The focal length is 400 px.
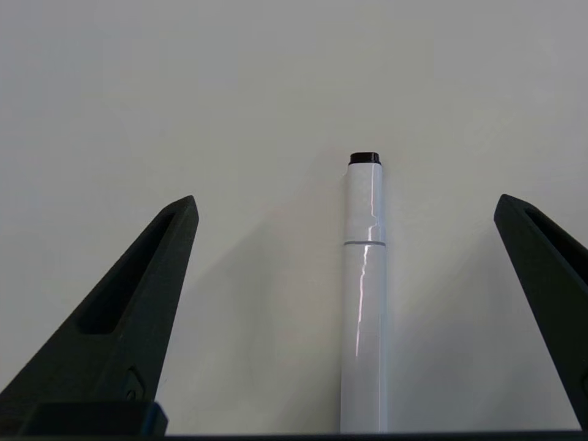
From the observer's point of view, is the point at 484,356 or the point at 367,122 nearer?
the point at 484,356

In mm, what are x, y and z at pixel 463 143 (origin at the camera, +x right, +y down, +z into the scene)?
(71, -32, 161)

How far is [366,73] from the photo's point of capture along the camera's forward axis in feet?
0.58

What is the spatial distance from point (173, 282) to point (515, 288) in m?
0.12

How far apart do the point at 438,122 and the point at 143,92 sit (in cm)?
13.9

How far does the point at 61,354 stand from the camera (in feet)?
0.23

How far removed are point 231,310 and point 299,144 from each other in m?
0.07

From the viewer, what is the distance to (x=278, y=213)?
0.544 feet

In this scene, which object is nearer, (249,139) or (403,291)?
(403,291)

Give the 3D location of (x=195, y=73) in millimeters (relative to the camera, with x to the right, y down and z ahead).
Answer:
(-47, -71, 194)

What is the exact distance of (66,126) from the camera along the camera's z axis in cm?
19.8

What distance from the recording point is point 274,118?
17.9 cm

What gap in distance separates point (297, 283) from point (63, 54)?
0.17 metres

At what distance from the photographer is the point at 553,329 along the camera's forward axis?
0.287 ft

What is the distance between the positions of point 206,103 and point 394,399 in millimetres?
150

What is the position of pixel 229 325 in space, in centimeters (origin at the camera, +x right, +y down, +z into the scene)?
(-2.5, 4.1, 15.6)

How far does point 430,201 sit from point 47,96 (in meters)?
0.19

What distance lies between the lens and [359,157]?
0.512 ft

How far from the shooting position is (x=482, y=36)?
0.17 metres

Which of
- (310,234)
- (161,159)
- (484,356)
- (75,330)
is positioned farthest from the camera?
(161,159)

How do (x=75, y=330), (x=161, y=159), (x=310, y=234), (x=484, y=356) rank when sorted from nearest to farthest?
(x=75, y=330) < (x=484, y=356) < (x=310, y=234) < (x=161, y=159)

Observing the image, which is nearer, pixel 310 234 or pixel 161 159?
pixel 310 234

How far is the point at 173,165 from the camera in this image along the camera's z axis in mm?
181
